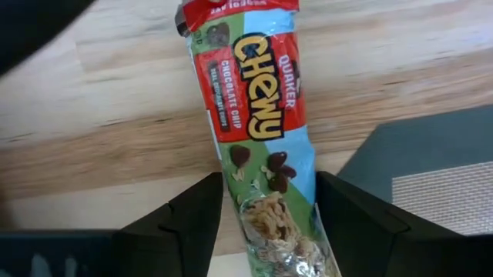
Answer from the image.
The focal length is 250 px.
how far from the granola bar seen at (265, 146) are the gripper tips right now 0.028 m.
